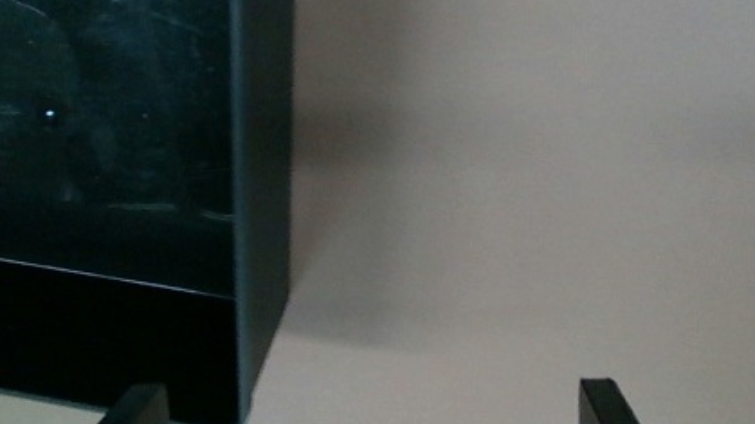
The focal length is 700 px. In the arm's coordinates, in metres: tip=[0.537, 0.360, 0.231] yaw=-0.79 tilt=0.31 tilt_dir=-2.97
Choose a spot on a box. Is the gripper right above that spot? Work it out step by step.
Box: pixel (65, 107)
Spot straight below the gripper: (472, 95)
Error right in the image: about -0.236 m
Error up in the image: about -0.011 m
Image right, in the arm's axes = (cos(yaw), sin(yaw)) = (cos(-0.79), sin(-0.79)) = (0.704, -0.710)
Image up, in the arm's axes = (-sin(yaw), cos(yaw)) = (0.710, 0.704)
Move = error right * image right + error up * image up = -0.236 * (0.704, -0.710) + (-0.011) * (0.710, 0.704) = (-0.174, 0.160) m
Goal = tip + move = (0.537, 0.360) + (-0.174, 0.160) = (0.363, 0.520) m
Length of the move = sqrt((-0.174)^2 + 0.160^2) = 0.236 m
Lined up (within 0.02 m)? 0.236 >= 0.02, so no
